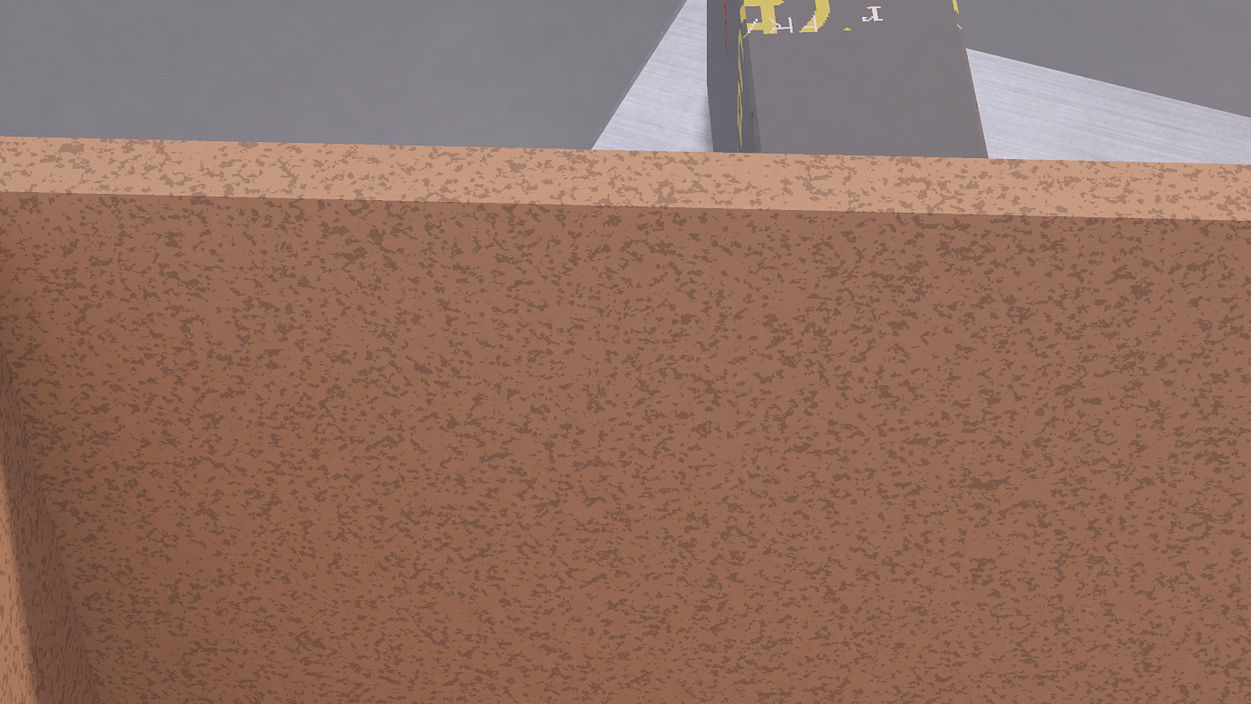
**Question:** Could you check if the spot at pixel (974, 118) is closer to the camera than 220 mm?
**Answer:** nope

**Question:** How distant is the spot at pixel (1105, 496) from the spot at pixel (974, 118)?
**Answer:** 112 mm

**Question:** Along the viewing direction, how far away is the spot at pixel (796, 325)?
**Answer:** 315 mm

